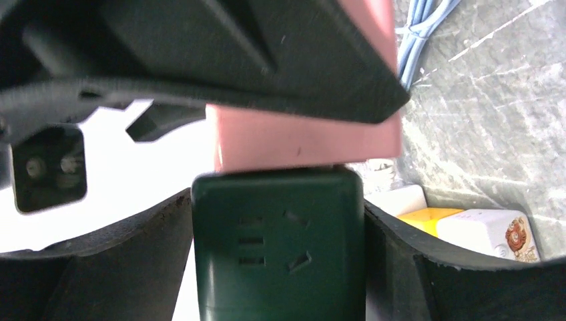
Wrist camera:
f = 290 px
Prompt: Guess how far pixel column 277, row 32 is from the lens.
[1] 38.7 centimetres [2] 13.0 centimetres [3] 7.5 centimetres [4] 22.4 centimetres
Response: 3

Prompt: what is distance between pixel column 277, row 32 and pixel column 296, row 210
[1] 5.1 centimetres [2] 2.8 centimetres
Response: 1

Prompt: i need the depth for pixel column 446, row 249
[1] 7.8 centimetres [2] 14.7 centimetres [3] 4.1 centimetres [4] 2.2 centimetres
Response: 1

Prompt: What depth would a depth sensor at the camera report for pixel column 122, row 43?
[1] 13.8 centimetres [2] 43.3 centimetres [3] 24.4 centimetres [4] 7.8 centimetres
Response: 4

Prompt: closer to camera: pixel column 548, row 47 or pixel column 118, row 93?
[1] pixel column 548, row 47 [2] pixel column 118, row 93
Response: 2

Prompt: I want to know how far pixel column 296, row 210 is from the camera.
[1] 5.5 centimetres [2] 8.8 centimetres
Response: 2

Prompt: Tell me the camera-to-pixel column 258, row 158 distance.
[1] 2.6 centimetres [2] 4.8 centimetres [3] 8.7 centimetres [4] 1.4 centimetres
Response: 3

